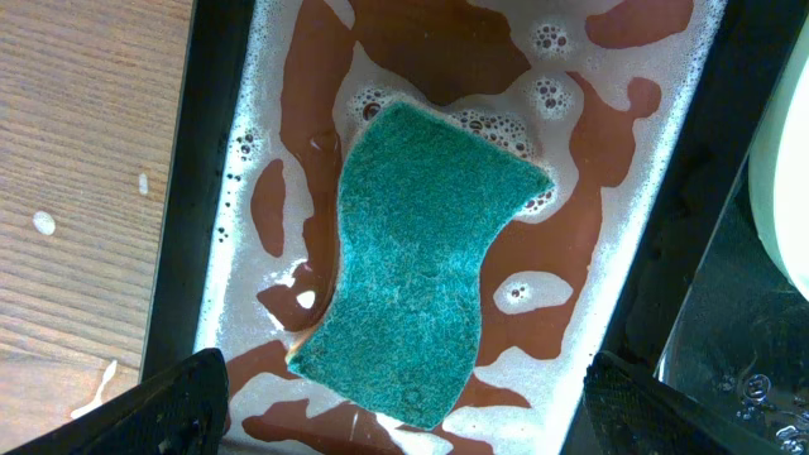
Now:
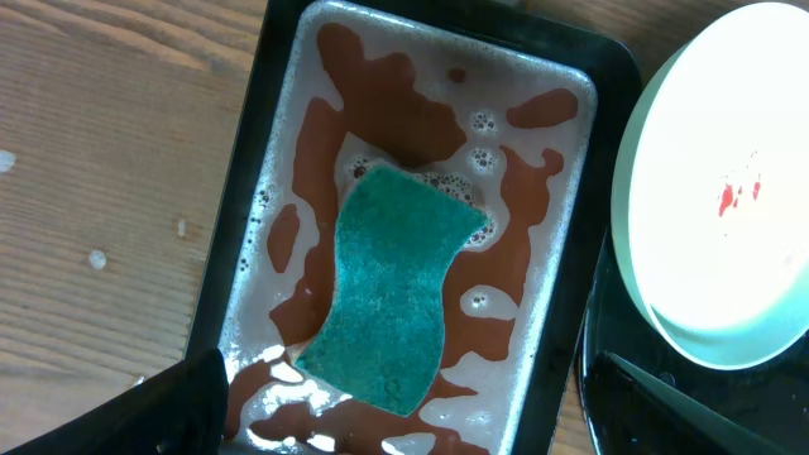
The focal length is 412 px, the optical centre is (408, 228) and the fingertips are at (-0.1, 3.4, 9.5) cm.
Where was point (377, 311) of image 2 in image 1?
[393, 303]
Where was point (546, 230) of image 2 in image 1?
[626, 195]
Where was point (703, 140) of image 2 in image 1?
out of view
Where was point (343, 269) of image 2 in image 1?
[349, 246]
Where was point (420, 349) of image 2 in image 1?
[449, 349]
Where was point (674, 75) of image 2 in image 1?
out of view
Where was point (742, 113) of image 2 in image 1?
out of view
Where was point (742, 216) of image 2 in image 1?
out of view
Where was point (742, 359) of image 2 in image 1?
out of view
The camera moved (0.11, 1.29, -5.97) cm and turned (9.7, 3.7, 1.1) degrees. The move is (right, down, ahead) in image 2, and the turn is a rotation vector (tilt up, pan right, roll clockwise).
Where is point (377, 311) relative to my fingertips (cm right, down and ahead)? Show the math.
Same point in image 1: (393, 303)
Lens distortion: small
Corrected for the turn = (393, 303) rotated by (-9.7, -3.7, -1.1) degrees = (367, 379)
Shift in y = 379 − 311 = 68 px
Pixels from centre = 379 − 228 = 151 px
Depth = (focal length × move down − pixels from centre × move ahead) / shift = (412 × 1.29 − 151 × (-5.97)) / 68 = (531.48 − (-901.47)) / 68 = 1432.95 / 68 = 21.1 cm
Right of the camera = (x − centre x) × depth / focal length = (377 − 408) × 21.1 / 412 = -1.6 cm
Down from the camera = (y − centre y) × depth / focal length = (311 − 228) × 21.1 / 412 = 4.3 cm
Offset = (right, down, depth) − fingertips = (-1.6, 4.3, 21.1) − (-0.1, 3.4, 9.5) = (-1.5, 0.9, 11.6) cm
Is that point where the fingertips would close? no
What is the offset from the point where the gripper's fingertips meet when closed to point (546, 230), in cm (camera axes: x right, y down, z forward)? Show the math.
Same point in image 1: (626, 195)
Lens distortion: small
Corrected for the turn = (626, 195) rotated by (-9.7, -3.7, -1.1) degrees = (593, 261)
Shift in x = 593 − 546 = 47 px
Pixels from centre = 593 − 408 = 185 px
Depth = (focal length × move right − pixels from centre × move ahead) / shift = (412 × 0.11 − 185 × (-5.97)) / 47 = (45.32 − (-1104.45)) / 47 = 1149.77 / 47 = 24.5 cm
Right of the camera = (x − centre x) × depth / focal length = (546 − 408) × 24.5 / 412 = 8.2 cm
Down from the camera = (y − centre y) × depth / focal length = (230 − 228) × 24.5 / 412 = 0.1 cm
Offset = (right, down, depth) − fingertips = (8.2, 0.1, 24.5) − (-0.1, 3.4, 9.5) = (8.3, -3.3, 15.0) cm
Is that point where the fingertips would close? no
